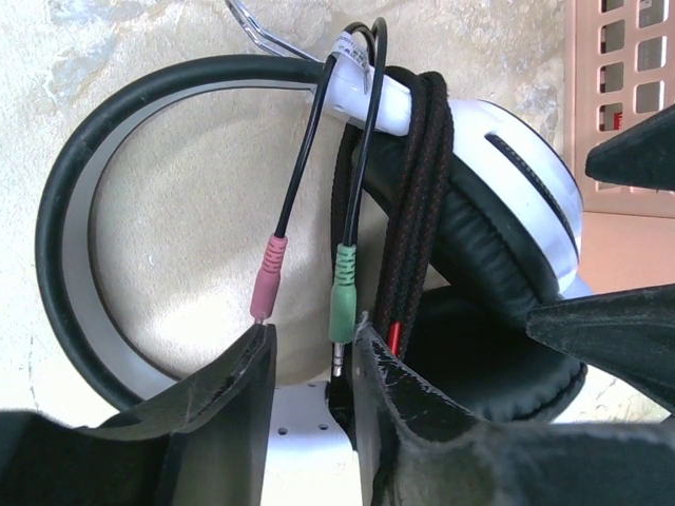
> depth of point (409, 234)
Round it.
15 cm
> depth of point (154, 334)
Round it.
20 cm
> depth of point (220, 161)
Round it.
20 cm
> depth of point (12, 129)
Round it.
16 cm
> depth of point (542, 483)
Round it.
3 cm
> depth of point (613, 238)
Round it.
26 cm
